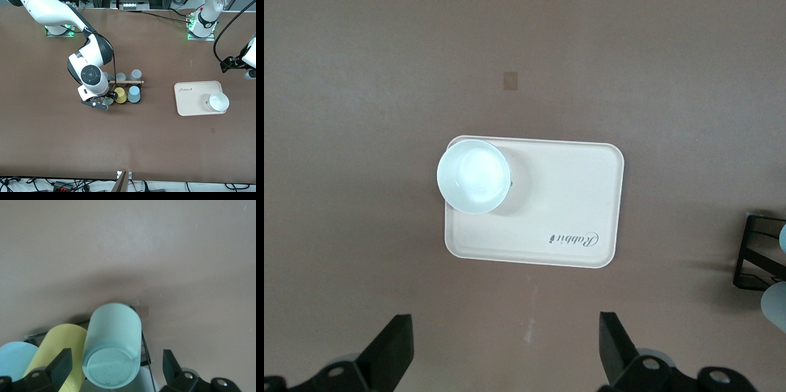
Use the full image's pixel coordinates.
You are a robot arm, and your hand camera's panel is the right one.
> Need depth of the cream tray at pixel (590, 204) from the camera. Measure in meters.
I'd say 0.555m.
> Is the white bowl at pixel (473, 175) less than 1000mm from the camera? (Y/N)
Y.
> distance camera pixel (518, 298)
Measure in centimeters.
Roughly 59.4cm.
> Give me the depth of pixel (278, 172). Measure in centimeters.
I'd say 59.1cm.
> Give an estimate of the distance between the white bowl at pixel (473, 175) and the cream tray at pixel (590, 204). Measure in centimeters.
Around 21.0cm, point to point.
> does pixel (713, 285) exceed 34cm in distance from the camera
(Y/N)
Y.
